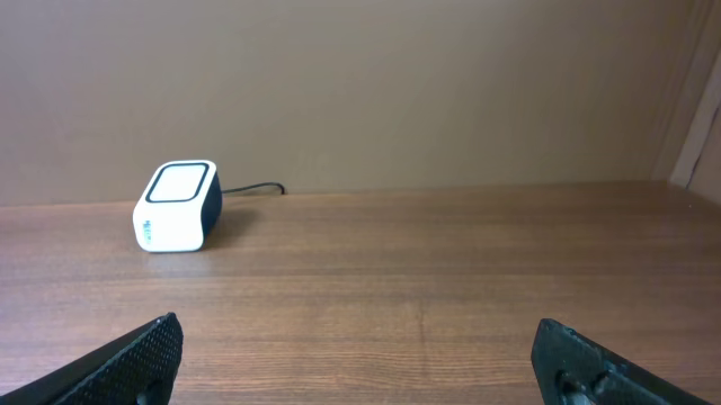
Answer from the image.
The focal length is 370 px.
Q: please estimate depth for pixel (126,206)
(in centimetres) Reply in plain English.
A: Around 62.1 cm.
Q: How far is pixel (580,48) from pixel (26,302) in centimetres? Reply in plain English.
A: 79.3 cm
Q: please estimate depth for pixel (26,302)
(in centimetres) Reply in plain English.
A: 40.4 cm from the camera.
